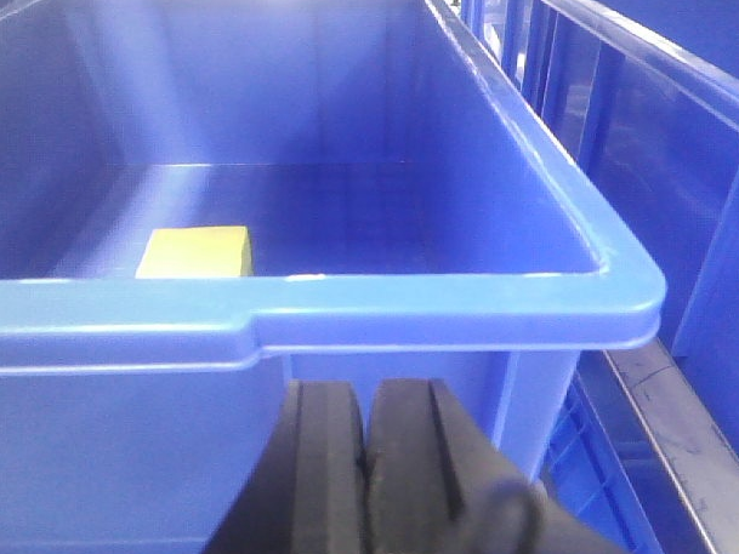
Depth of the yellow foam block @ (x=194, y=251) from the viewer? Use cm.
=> 36.9 cm
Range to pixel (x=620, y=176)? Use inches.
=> 16.3 in
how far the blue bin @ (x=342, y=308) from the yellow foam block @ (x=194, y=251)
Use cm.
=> 23.1 cm
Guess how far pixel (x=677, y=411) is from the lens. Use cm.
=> 32.5 cm
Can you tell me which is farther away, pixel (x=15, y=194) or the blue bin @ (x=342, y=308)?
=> pixel (x=15, y=194)
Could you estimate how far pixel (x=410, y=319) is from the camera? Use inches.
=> 6.4 in
